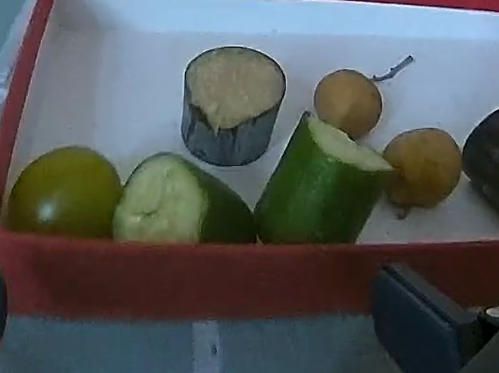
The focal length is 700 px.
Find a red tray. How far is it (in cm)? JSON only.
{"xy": [76, 279], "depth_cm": 17.7}
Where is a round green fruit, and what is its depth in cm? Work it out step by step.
Location: (65, 191)
Opposite edges: (14, 184), (120, 197)
Span in the image = √((120 - 14)² + (197 - 184)²) = 107 px
Physical span ≈ 3.1 cm
Depth = focal length · physical span / span in the image = 700 · 3.1 / 107 = 20.3 cm
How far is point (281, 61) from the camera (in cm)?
32.0
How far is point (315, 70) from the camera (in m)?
0.315
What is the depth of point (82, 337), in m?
0.186
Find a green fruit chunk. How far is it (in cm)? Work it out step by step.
Location: (169, 203)
Opposite edges: (121, 198), (240, 198)
Span in the image = 240 - 121 = 119 px
Physical span ≈ 3.3 cm
Depth = focal length · physical span / span in the image = 700 · 3.3 / 119 = 19.4 cm
